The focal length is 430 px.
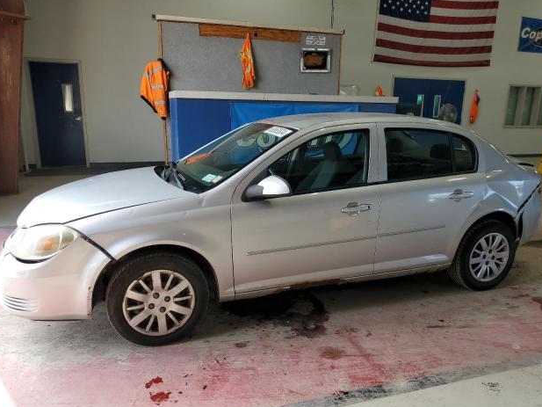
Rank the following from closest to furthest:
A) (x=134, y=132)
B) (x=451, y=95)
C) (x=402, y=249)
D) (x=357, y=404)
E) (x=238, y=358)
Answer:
(x=357, y=404)
(x=238, y=358)
(x=402, y=249)
(x=134, y=132)
(x=451, y=95)

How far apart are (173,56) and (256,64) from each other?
4.46 feet

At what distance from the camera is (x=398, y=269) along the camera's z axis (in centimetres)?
339

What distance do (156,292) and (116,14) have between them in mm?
8597

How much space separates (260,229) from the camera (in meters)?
2.86

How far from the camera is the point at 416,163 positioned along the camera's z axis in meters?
3.38

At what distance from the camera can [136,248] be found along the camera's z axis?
8.57ft

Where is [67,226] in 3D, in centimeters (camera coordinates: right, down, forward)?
(-122, 14, 256)

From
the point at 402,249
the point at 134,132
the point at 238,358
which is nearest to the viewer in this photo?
the point at 238,358

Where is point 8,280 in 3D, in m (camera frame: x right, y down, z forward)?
(-1.59, 0.47, 2.57)

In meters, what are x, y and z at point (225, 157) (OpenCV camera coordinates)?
(-0.36, -0.36, 3.40)

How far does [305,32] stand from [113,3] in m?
4.82

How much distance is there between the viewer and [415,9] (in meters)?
11.2

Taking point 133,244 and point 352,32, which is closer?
point 133,244

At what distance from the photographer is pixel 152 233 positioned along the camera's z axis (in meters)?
2.63

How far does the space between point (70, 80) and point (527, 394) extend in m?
10.0

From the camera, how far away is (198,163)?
136 inches

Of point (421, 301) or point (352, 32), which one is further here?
point (352, 32)

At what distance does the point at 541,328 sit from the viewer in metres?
3.18

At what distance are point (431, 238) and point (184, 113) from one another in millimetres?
3944

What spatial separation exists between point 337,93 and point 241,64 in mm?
1859

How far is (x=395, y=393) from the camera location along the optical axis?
242 cm

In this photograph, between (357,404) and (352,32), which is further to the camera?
(352,32)
